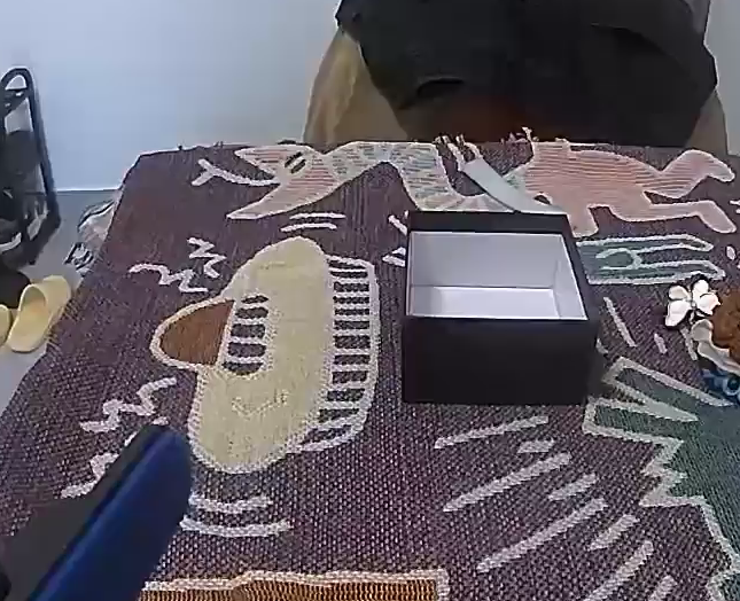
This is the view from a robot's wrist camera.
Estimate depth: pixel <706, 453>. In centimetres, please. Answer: 35 centimetres
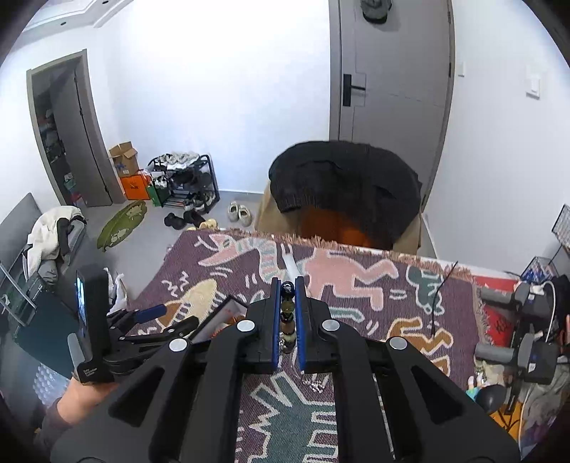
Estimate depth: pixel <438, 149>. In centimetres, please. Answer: 128 centimetres
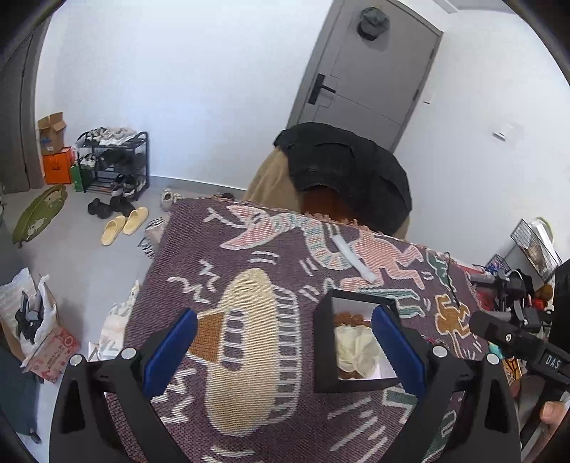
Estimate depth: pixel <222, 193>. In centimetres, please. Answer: 169 centimetres
